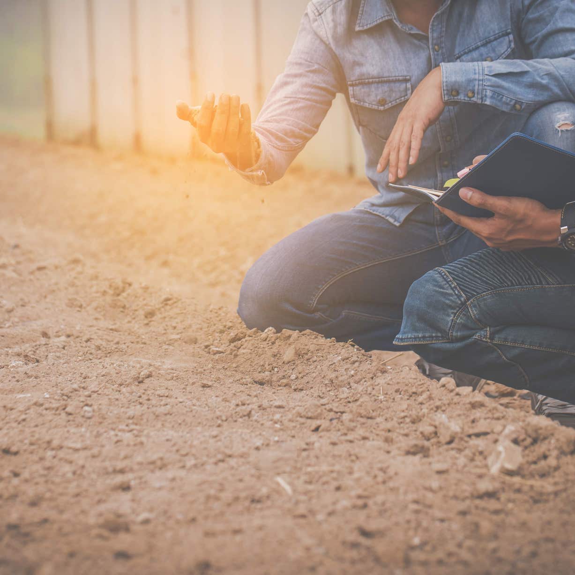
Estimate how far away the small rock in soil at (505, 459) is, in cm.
357.6
